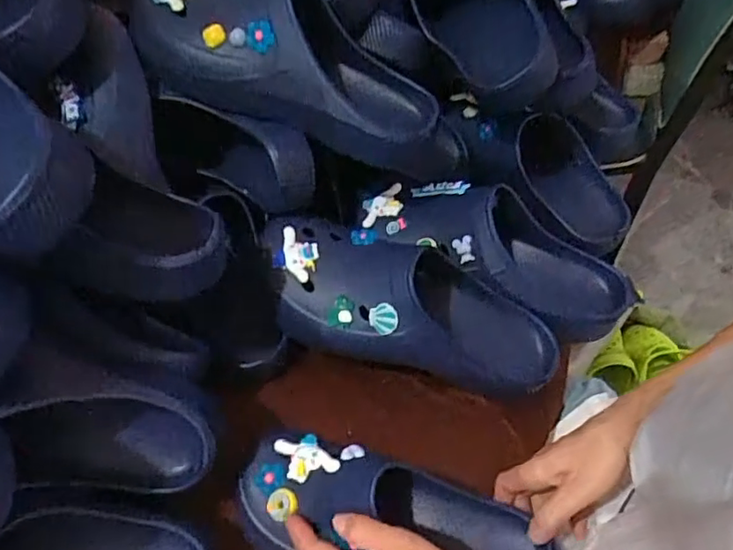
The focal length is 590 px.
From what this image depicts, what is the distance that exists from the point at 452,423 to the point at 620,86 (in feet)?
2.389

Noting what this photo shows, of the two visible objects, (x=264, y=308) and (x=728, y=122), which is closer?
(x=264, y=308)

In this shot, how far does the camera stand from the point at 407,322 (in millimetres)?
516

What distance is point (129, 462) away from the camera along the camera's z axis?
18.64 inches

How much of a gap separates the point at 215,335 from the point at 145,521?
0.195 m

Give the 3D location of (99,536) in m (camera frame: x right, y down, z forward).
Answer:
(-0.194, 0.191, 0.435)

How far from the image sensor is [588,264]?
0.632m

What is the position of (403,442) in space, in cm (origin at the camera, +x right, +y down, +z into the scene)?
(3.6, 16.3, 56.5)

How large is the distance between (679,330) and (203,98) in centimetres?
109.7

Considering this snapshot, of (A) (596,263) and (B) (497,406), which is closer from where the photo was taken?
(B) (497,406)

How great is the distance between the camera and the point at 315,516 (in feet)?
1.472

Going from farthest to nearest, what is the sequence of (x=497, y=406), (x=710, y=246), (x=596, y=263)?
(x=710, y=246) > (x=596, y=263) > (x=497, y=406)

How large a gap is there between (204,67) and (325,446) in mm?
349

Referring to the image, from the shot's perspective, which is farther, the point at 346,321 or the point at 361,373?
the point at 361,373

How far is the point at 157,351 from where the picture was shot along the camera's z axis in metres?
0.487

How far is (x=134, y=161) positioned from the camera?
0.522 metres

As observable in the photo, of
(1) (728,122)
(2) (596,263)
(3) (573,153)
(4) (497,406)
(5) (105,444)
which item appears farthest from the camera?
(1) (728,122)

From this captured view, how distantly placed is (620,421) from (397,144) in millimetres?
308

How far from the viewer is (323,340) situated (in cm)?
55.2

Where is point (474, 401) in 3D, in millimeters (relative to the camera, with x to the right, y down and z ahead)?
(104, 122, 561)

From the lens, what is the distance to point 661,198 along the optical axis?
1.590 m

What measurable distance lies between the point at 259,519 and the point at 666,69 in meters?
0.976

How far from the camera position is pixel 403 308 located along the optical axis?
51.4 cm
